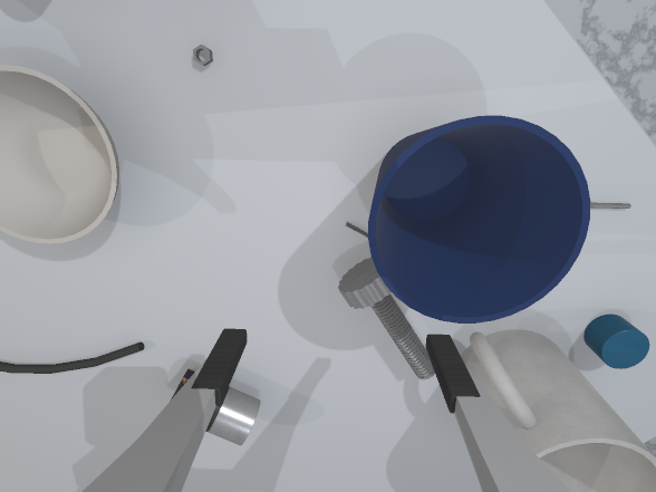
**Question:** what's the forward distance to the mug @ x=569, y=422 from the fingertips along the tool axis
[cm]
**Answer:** Roughly 2.1 cm

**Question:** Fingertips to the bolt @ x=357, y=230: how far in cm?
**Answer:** Roughly 9.9 cm

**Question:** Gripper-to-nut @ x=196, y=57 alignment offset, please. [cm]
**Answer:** Left 8.3 cm / up 12.6 cm

